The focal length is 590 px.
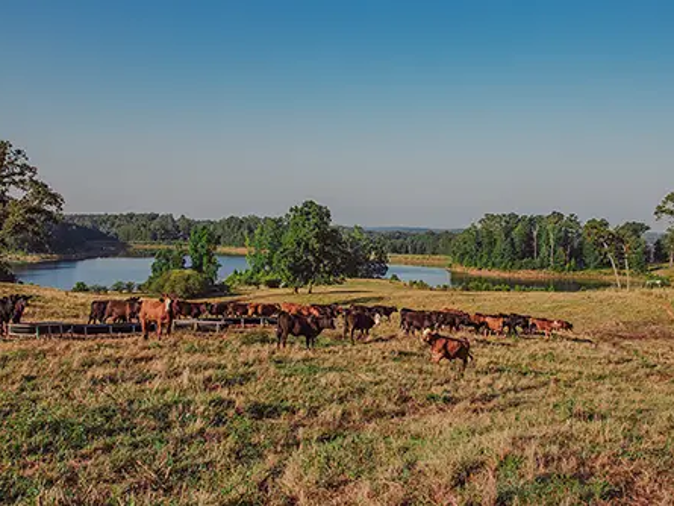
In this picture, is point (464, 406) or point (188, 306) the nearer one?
point (464, 406)

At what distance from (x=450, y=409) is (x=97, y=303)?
18.3 m

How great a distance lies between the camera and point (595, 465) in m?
7.67

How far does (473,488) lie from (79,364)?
1030 cm

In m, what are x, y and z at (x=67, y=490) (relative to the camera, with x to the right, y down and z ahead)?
(-3.02, 2.68, 6.98)

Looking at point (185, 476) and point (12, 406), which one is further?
point (12, 406)

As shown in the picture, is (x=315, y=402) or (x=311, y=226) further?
(x=311, y=226)

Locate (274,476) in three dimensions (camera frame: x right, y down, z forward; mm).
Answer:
(-753, 2757, 7412)

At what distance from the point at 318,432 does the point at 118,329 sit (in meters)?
14.7

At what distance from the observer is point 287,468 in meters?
7.42

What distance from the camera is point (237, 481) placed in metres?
7.18

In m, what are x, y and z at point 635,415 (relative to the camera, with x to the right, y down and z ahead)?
(6.07, 3.32, 11.60)

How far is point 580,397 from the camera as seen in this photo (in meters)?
13.4

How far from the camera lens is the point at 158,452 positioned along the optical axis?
8.35 meters

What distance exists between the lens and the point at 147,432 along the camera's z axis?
9272mm

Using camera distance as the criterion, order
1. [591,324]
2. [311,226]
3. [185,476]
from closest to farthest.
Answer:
[185,476] → [591,324] → [311,226]

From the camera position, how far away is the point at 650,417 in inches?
452

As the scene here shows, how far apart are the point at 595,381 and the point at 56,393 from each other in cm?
1332

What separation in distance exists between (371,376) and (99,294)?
39.6m

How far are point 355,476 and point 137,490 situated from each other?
2.55 meters

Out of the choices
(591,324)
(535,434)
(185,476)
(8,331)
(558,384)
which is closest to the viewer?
(185,476)

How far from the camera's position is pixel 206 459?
8.06m

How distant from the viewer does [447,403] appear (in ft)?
40.5
